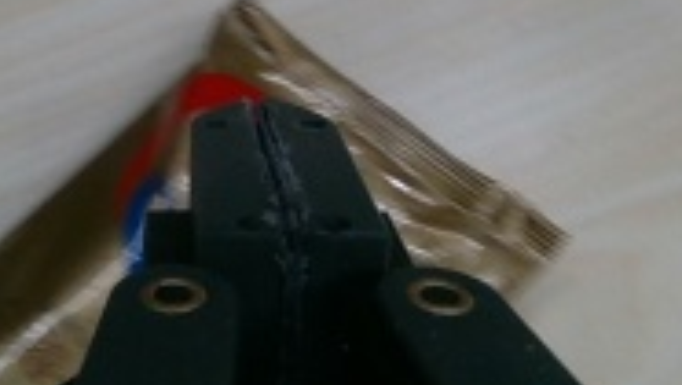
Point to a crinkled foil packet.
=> (445, 203)
